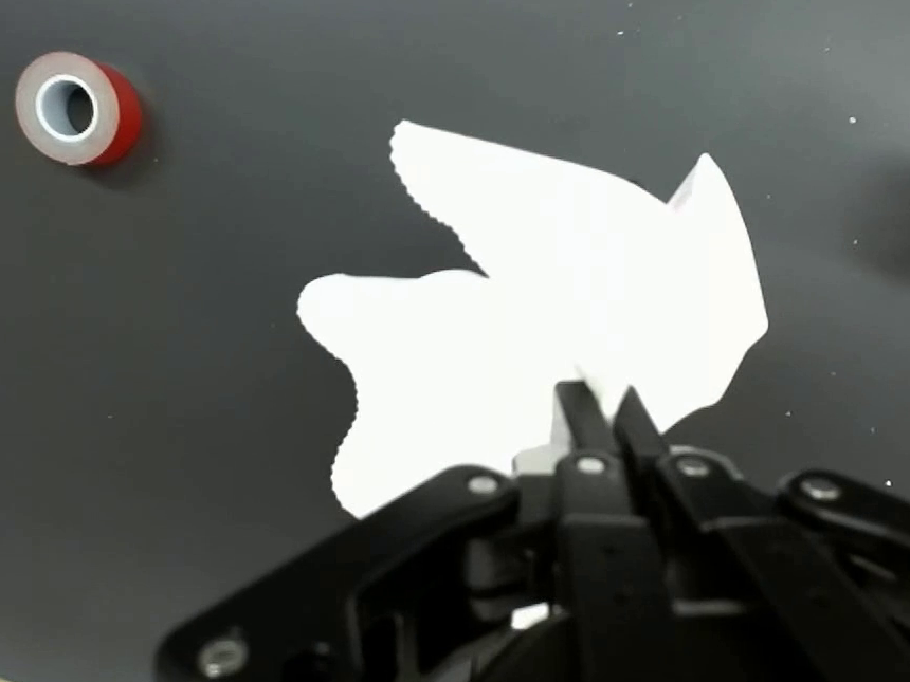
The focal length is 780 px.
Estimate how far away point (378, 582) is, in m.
0.10
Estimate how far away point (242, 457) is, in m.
0.44
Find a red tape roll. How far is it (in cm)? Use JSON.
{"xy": [61, 74], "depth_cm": 37.5}
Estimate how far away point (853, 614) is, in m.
0.09
